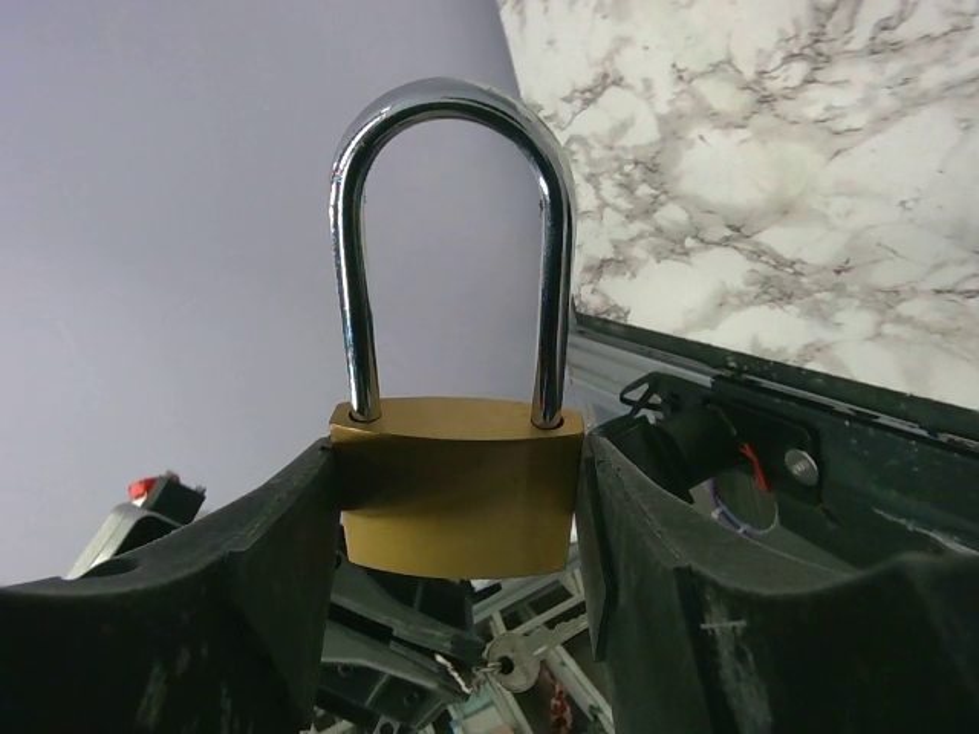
Reading the image line by line, starting at the top like a page of text, which of the brass padlock or the steel shackle comes earlier?
=> the steel shackle
If fog creeps into the image from the bottom edge, which of the steel shackle or the brass padlock is swallowed first?
=> the brass padlock
